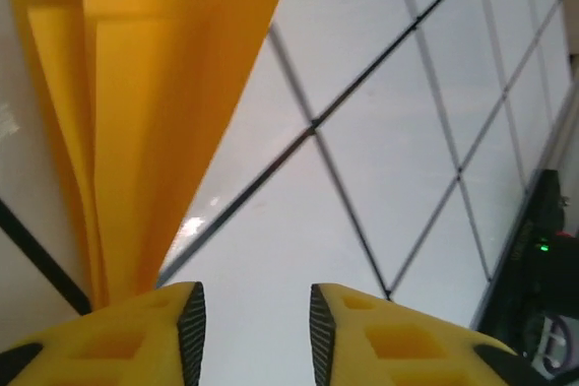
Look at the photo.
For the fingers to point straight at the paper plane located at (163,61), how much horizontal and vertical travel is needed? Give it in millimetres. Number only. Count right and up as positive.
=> -27, +46
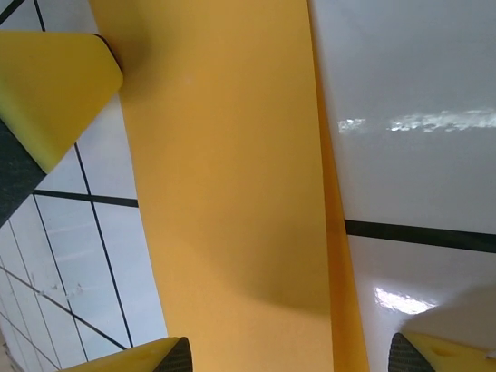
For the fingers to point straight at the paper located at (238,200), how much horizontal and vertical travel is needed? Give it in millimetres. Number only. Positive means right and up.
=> -16, +27
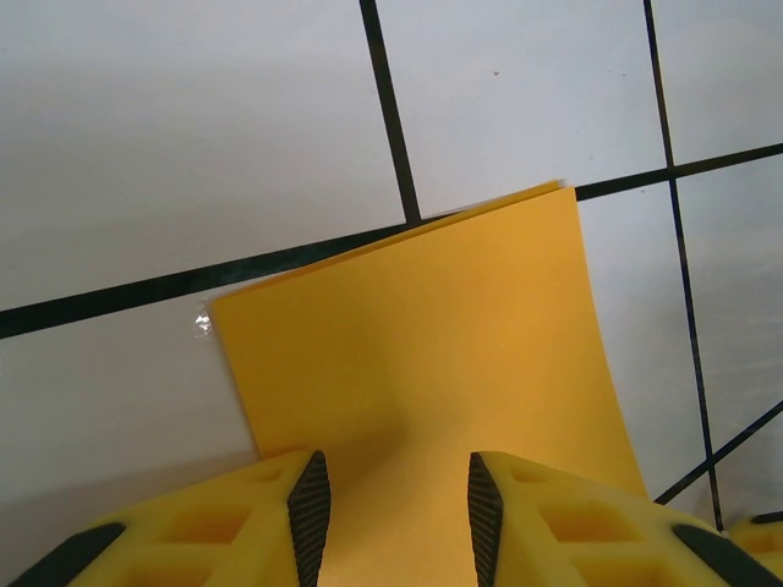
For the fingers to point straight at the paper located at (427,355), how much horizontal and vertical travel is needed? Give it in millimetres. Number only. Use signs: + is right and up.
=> +7, +13
